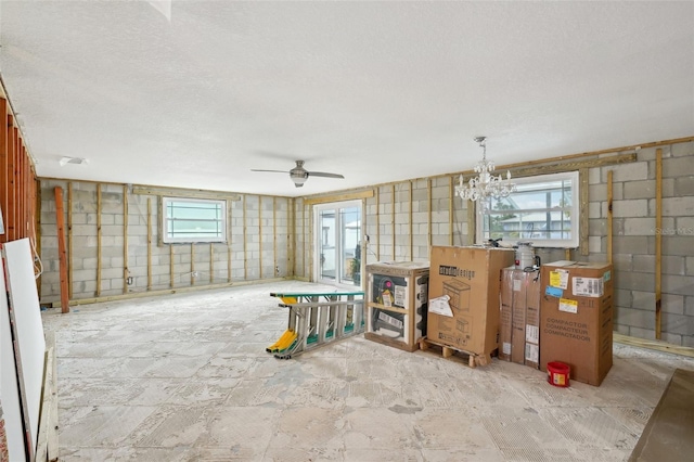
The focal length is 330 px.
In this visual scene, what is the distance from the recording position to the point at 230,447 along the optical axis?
2037 millimetres

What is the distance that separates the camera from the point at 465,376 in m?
3.00

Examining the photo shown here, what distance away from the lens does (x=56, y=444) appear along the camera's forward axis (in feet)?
6.59

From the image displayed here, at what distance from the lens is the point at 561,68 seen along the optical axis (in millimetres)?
2064

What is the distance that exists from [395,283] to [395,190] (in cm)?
320

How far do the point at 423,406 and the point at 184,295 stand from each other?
231 inches

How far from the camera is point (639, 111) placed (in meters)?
2.79

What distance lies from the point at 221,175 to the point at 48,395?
3943 mm

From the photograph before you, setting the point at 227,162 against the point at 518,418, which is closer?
the point at 518,418

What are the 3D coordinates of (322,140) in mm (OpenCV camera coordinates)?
(-273, -1011, 3645)

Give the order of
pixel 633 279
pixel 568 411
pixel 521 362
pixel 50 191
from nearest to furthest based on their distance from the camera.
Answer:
pixel 568 411, pixel 521 362, pixel 633 279, pixel 50 191

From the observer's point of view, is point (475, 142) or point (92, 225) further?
point (92, 225)

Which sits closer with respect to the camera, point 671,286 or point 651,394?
point 651,394

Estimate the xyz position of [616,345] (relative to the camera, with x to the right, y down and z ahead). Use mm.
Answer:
(3207, 1361, 3883)

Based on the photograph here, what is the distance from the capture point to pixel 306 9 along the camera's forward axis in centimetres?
151

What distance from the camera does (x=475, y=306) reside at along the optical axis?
10.7 ft

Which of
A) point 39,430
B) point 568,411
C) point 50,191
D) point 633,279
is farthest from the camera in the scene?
point 50,191

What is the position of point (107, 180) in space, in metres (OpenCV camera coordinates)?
(-4.52, -0.95, 6.17)

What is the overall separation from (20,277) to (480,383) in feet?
11.9

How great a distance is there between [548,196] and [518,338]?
236cm

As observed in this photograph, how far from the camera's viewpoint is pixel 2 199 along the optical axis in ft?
7.16

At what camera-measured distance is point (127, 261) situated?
6.61m

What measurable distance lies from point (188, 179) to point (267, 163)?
227cm
